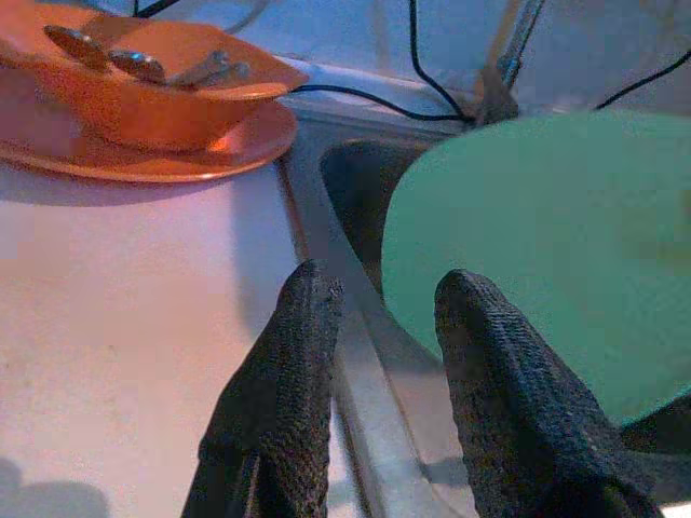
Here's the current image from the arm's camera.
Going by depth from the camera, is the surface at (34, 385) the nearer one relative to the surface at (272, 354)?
No.

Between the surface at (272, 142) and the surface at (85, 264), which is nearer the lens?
The surface at (85, 264).

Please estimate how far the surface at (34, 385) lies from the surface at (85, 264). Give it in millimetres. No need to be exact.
About 62 millimeters.

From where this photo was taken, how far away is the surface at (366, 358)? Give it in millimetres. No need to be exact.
About 178 millimeters.

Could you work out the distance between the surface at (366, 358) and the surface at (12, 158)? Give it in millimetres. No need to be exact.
About 197 millimeters.

